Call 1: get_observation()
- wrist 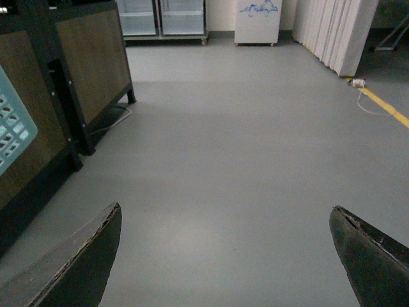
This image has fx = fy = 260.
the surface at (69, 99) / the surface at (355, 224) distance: 115 cm
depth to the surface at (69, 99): 103 cm
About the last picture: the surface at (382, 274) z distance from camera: 7 cm
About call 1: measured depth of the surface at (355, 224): 8 cm
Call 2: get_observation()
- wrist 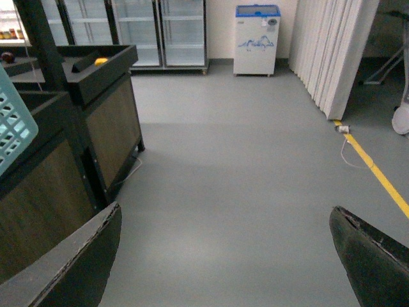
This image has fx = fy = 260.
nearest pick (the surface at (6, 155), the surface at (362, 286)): the surface at (362, 286)
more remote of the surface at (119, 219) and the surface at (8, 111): the surface at (8, 111)
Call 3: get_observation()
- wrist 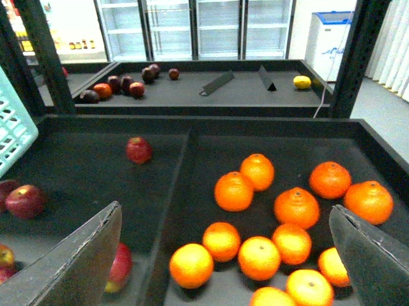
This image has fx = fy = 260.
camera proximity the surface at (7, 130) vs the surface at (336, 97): the surface at (7, 130)
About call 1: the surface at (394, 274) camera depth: 7 cm
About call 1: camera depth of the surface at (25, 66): 81 cm
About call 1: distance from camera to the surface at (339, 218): 9 cm
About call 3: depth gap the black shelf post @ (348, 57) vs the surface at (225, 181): 19 cm
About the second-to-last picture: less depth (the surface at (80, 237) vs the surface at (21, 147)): the surface at (80, 237)
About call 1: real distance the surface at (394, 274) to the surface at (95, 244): 9 cm
